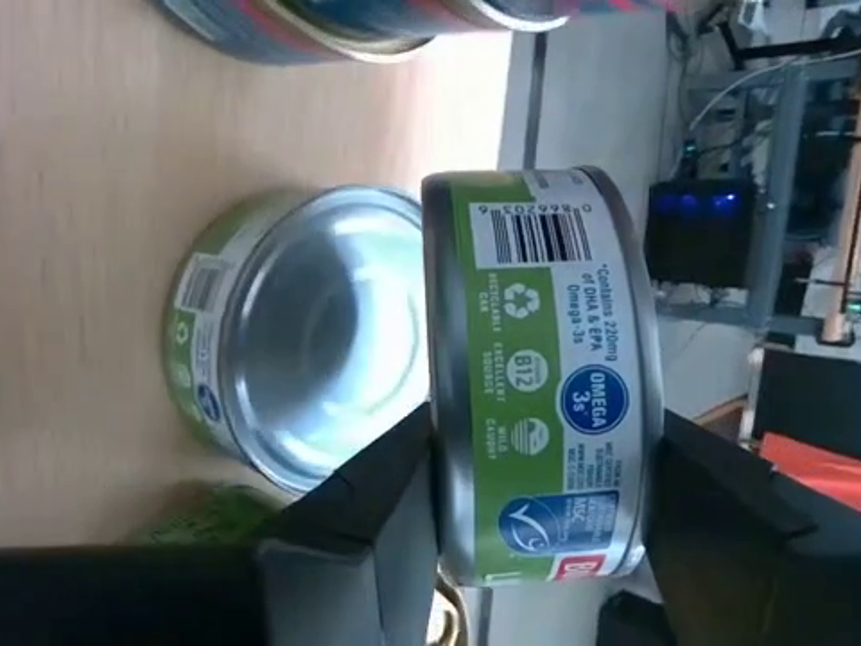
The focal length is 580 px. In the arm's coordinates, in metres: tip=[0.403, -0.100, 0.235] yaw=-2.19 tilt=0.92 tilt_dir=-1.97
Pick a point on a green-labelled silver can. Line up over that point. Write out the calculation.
Green-labelled silver can: at (531, 359)
Where the gripper would land: (333, 368)
Error right in the picture ≈ -0.020 m, ignoring height (the point only appears right of the landing spot because of the viewpoint)
Error up in the picture ≈ 0.018 m
Picture right, in the arm's axes = (cos(yaw), sin(yaw)) = (cos(-2.19), sin(-2.19)) = (-0.580, -0.814)
Picture up, in the arm's axes = (-sin(yaw), cos(yaw)) = (0.814, -0.580)
Move = error right * picture right + error up * picture up = -0.020 * (-0.580, -0.814) + 0.018 * (0.814, -0.580) = (0.026, 0.006) m
Goal = tip + move = (0.403, -0.100) + (0.026, 0.006) = (0.429, -0.094) m
Distance to move = sqrt(0.026^2 + 0.006^2) = 0.027 m
Lined up before the move (within 0.02 m)? 0.027 >= 0.02, so no
